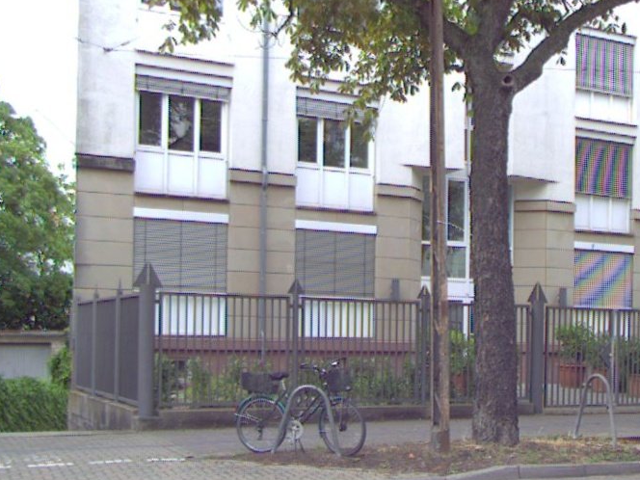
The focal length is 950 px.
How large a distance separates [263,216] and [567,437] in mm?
10844

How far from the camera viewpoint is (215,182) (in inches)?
850

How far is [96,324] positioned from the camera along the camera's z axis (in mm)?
17357

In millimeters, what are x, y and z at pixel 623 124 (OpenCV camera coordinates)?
(8499, -3082, 26665)

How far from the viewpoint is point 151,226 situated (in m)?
20.8

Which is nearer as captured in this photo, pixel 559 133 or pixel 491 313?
pixel 491 313

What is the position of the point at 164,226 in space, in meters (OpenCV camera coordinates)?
(-3.38, -0.27, 20.84)

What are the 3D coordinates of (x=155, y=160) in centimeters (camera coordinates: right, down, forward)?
(-358, -164, 2103)

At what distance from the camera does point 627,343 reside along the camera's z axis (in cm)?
2171

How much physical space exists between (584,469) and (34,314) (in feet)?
109

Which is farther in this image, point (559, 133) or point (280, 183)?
point (559, 133)

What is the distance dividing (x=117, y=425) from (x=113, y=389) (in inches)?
93.1

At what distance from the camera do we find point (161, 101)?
21.2 metres

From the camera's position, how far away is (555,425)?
14206 millimetres

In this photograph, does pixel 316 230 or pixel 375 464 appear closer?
pixel 375 464

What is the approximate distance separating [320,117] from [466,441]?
629 inches

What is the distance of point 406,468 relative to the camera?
35.0ft

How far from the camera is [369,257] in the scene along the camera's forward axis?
2297 centimetres

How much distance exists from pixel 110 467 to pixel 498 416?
16.1 ft

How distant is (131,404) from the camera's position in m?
14.6

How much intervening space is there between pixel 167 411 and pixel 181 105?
483 inches

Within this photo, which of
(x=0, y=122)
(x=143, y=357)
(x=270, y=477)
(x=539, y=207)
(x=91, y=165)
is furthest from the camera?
(x=0, y=122)

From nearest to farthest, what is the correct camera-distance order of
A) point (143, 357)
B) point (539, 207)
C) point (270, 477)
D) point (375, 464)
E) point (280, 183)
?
point (270, 477) → point (375, 464) → point (143, 357) → point (280, 183) → point (539, 207)
